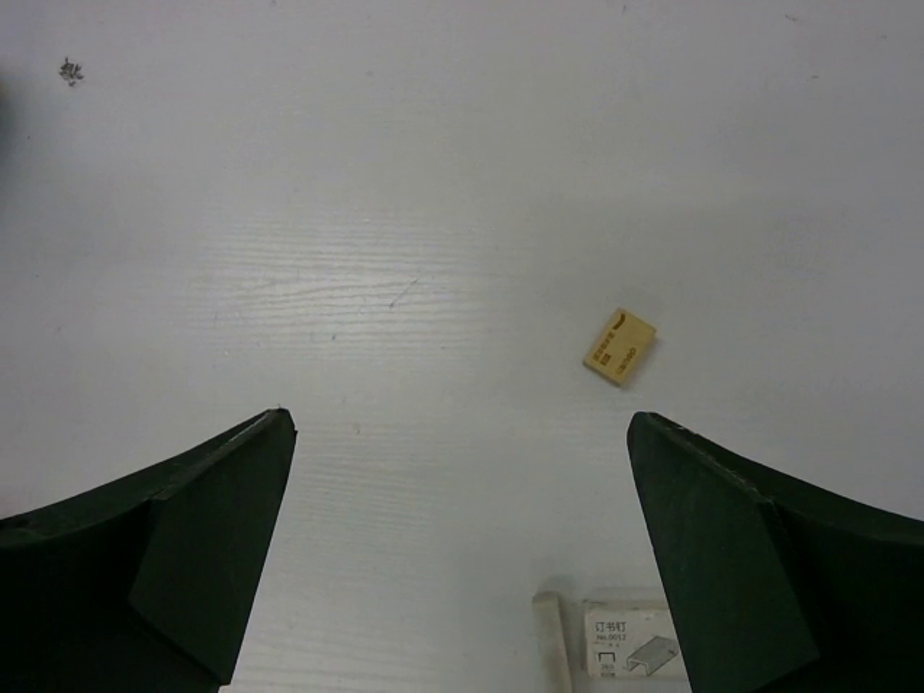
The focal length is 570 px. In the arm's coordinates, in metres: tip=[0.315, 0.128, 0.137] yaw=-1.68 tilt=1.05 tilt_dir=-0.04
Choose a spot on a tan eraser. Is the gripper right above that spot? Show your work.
Tan eraser: at (620, 347)
Going straight down, the gripper lands at: (498, 438)
Offset right in the image ≈ 0.060 m
Offset up in the image ≈ 0.042 m
Image right, in the arm's axes = (cos(yaw), sin(yaw)) = (cos(-1.68), sin(-1.68)) = (-0.109, -0.994)
Image up, in the arm's axes = (-sin(yaw), cos(yaw)) = (0.994, -0.109)
Move = offset right * image right + offset up * image up = 0.060 * (-0.109, -0.994) + 0.042 * (0.994, -0.109) = (0.035, -0.064) m
New position = tip + move = (0.315, 0.128) + (0.035, -0.064) = (0.350, 0.064) m
Distance to move = sqrt(0.035^2 + (-0.064)^2) = 0.073 m
Lined up (within 0.02 m)? 0.073 >= 0.02, so no
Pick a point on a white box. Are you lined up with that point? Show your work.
White box: at (635, 646)
Going straight down, the gripper lands at: (498, 438)
Offset right in the image ≈ 0.059 m
Offset up in the image ≈ -0.090 m
Image right, in the arm's axes = (cos(yaw), sin(yaw)) = (cos(-1.68), sin(-1.68)) = (-0.109, -0.994)
Image up, in the arm's axes = (-sin(yaw), cos(yaw)) = (0.994, -0.109)
Move = offset right * image right + offset up * image up = 0.059 * (-0.109, -0.994) + (-0.090) * (0.994, -0.109) = (-0.096, -0.049) m
New position = tip + move = (0.315, 0.128) + (-0.096, -0.049) = (0.219, 0.079) m
Distance to move = sqrt((-0.096)^2 + (-0.049)^2) = 0.108 m
Lined up (within 0.02 m)? 0.108 >= 0.02, so no
